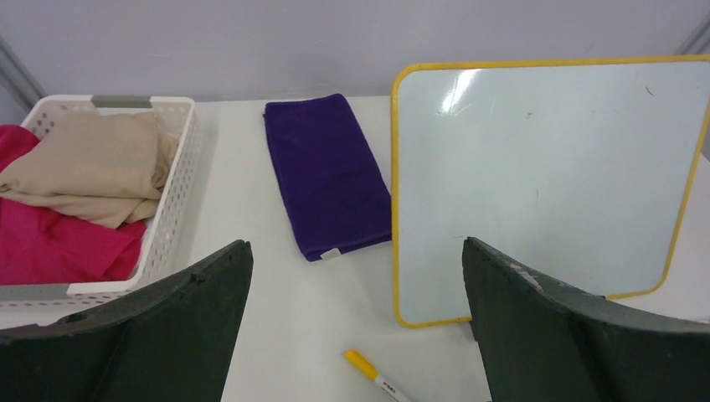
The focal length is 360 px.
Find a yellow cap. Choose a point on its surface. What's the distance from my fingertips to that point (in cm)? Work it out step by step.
Where the fingertips would meet: pixel (356, 247), depth ≈ 14.9 cm
Yellow cap: pixel (351, 355), depth ≈ 39.8 cm
Forward = object depth − fingertip depth = 39.8 − 14.9 = 24.9 cm
Right of the fingertips ≈ -0.9 cm
Down from the fingertips ≈ 15.0 cm
Distance = √(forward² + right² + down²) = √(24.9² + (-0.9)² + 15.0²) = 29.1 cm
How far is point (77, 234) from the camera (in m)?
0.394
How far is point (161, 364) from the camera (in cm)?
8.2
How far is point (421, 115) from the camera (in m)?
0.330
